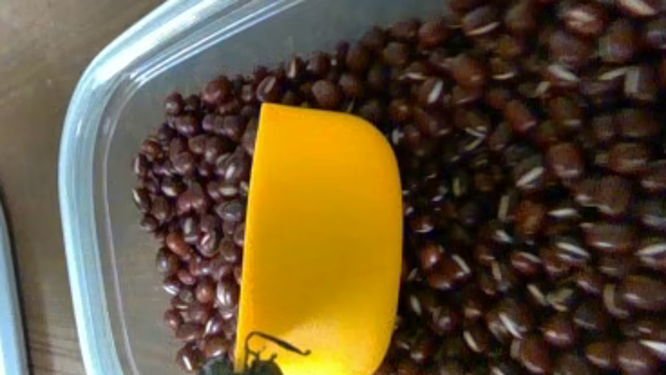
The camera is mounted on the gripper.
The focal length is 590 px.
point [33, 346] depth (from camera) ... 333 millimeters
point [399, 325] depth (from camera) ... 140 millimeters
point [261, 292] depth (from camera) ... 109 millimeters
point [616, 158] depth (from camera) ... 109 millimeters
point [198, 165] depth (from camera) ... 163 millimeters
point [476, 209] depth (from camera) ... 132 millimeters
